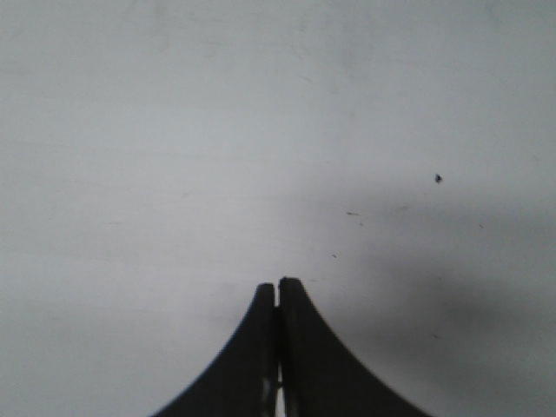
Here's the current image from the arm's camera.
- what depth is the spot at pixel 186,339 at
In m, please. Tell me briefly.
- 0.279 m or so.
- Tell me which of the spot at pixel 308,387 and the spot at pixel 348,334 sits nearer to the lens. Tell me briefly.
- The spot at pixel 308,387 is nearer.
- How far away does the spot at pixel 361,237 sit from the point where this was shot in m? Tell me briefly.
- The spot at pixel 361,237 sits about 0.274 m away.
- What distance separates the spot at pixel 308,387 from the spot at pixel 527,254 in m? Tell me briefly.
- 0.254 m or so.
